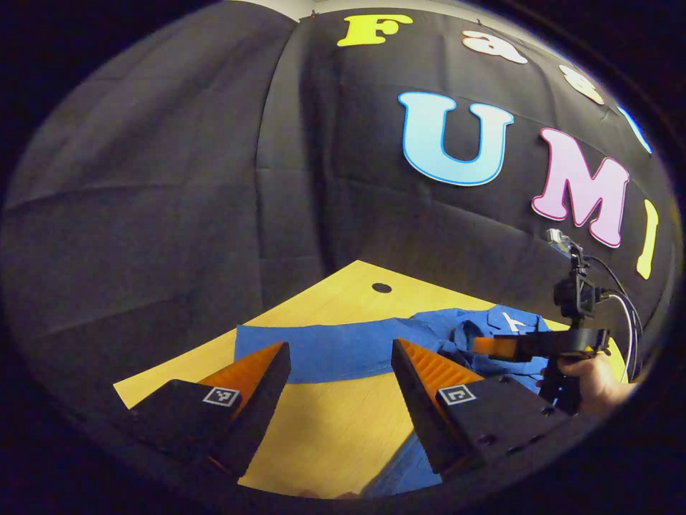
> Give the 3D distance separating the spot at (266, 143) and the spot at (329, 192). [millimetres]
Looks like 272 millimetres.
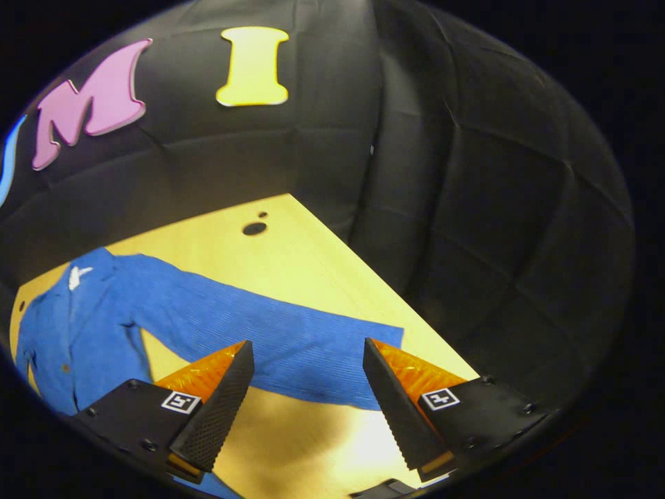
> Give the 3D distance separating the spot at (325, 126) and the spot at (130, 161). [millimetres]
Looks like 500 millimetres.
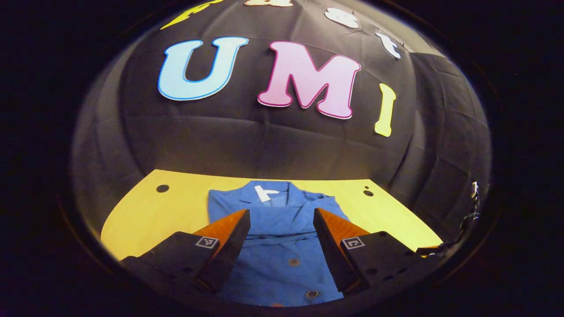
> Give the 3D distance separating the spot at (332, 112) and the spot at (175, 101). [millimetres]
Looks like 564 millimetres.
